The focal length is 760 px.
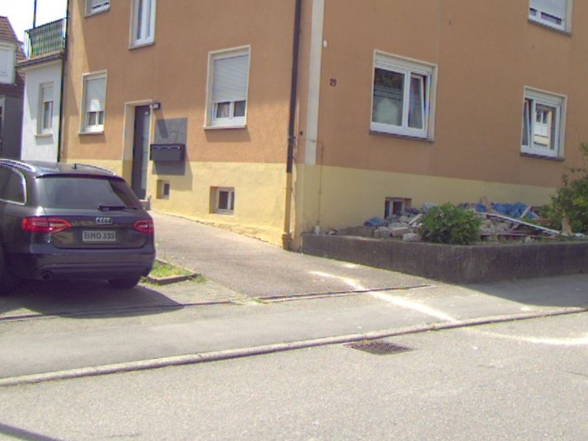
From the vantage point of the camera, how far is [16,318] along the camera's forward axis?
7148 mm

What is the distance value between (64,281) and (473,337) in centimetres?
464

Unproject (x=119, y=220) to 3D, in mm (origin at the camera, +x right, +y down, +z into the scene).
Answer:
(-1913, 4, 8115)

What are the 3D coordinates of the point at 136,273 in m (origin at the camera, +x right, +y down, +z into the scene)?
(-2.04, 0.66, 9.60)

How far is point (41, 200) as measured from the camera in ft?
25.1

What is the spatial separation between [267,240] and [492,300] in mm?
4273

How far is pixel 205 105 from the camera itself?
1471 centimetres

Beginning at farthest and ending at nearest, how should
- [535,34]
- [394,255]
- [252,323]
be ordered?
[535,34] → [394,255] → [252,323]

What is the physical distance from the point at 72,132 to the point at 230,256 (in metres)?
9.11

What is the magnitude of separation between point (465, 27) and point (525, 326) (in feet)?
28.1

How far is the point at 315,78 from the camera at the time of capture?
1286 cm

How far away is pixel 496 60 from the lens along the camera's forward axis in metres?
16.5

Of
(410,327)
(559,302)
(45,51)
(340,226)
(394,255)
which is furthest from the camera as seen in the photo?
(45,51)

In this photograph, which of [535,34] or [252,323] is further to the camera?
[535,34]

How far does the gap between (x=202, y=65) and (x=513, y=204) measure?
7198 millimetres

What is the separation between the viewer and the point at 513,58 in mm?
17014

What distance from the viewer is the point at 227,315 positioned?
7933mm

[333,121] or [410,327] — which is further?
[333,121]

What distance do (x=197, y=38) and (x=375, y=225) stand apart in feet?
17.4

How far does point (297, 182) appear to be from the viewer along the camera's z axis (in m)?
12.8

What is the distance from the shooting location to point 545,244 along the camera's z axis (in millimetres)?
12597

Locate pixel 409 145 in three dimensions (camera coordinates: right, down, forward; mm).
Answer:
(2158, -1385, 14679)

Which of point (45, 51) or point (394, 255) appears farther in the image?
point (45, 51)
